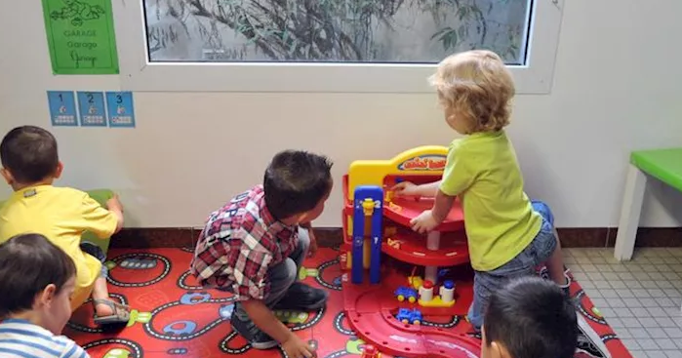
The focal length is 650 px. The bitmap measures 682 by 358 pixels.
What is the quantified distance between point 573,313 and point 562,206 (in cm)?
147

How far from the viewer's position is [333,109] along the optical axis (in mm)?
2353

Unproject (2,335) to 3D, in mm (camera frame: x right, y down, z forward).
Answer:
(-630, 289, 1207)

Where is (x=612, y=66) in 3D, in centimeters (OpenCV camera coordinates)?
(99, -41, 236)

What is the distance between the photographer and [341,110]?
2355mm

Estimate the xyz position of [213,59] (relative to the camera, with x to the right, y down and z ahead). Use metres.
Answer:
(-0.47, -0.44, 2.33)

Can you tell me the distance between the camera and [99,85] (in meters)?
2.28

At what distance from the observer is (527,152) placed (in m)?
2.46

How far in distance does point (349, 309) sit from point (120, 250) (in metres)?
0.97

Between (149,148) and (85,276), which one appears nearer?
(85,276)

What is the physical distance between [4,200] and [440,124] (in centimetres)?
162

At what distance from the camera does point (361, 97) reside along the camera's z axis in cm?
234

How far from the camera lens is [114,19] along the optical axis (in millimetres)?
2185

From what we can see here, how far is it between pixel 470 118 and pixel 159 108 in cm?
112

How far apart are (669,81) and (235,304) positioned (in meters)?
1.76

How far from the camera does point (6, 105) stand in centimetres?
229

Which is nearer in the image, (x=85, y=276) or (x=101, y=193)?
(x=85, y=276)

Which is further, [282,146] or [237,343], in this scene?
[282,146]

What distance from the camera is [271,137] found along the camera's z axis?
2.38m

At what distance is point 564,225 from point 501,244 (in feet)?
2.66

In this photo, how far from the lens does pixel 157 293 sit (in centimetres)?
221
